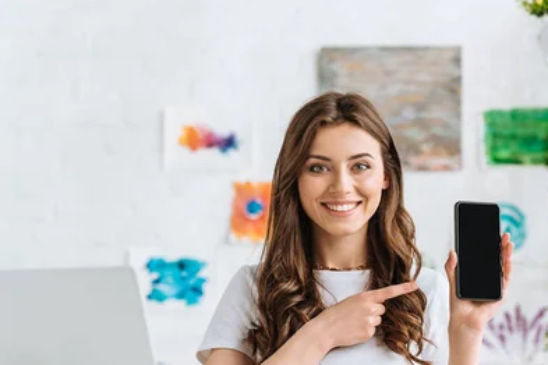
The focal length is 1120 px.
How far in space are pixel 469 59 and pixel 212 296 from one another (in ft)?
3.85

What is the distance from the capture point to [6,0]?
3.86m

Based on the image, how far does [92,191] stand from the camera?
3.80 metres

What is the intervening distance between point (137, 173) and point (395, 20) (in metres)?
1.02

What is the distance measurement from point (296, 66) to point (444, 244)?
78cm

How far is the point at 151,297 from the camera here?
3.74 m

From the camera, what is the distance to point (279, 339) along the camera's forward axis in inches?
75.3

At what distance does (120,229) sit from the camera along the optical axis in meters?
3.79

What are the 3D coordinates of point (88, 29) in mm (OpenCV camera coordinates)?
(-636, -523, 3839)

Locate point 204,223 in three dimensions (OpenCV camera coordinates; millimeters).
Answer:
(-235, 139, 3775)

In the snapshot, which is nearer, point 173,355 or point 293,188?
point 293,188

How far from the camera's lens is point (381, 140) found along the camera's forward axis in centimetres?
200

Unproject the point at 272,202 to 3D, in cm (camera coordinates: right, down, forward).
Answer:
(0, 4, 198)

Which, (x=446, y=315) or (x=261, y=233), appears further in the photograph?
(x=261, y=233)

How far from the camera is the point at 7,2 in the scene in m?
3.86

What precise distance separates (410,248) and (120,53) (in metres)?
2.03

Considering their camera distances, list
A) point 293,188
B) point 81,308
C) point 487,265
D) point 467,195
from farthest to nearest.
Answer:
point 467,195
point 293,188
point 487,265
point 81,308

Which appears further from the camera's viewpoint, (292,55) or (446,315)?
(292,55)

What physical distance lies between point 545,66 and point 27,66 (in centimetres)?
176

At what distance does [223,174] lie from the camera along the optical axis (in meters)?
3.78

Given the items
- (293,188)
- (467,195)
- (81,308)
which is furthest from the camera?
(467,195)

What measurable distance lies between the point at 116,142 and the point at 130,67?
26 cm

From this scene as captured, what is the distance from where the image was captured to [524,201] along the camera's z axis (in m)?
3.71
